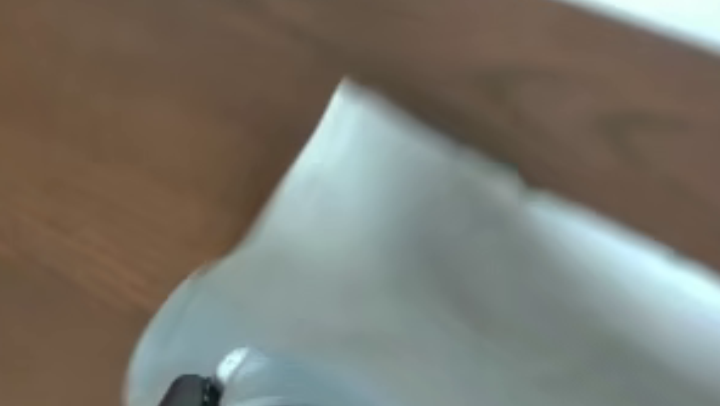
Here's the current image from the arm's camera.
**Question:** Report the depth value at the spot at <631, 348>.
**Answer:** Around 19.7 in.

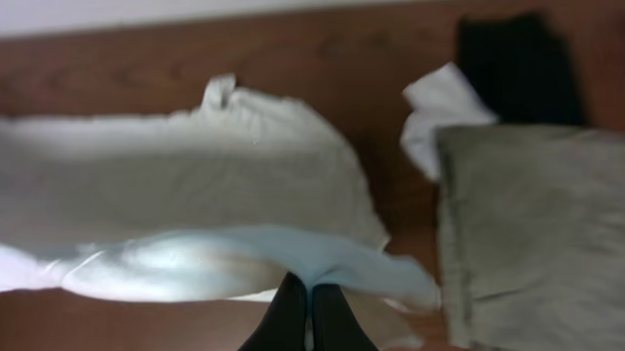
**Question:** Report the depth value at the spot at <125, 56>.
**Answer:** Around 20.8 in.

